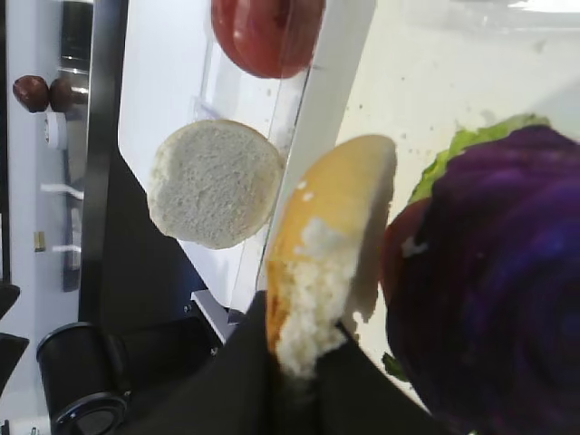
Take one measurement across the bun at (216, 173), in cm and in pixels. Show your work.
Actual size: about 8.2 cm
Edge pixels: (197, 242), (231, 122)
Size in pixels = sqrt((231 - 197)^2 + (242 - 122)^2) = 125 px
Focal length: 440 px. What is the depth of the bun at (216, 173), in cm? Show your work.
Depth = focal length * actual size / size in pixels = 440 * 8.2 / 125 = 28.9 cm
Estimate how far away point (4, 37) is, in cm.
111.7
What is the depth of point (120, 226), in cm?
77.9
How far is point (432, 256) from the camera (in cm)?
14.1
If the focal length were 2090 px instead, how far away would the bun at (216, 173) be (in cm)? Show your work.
Depth = focal length * actual size / size in pixels = 2090 * 8.2 / 125 = 137.1 cm
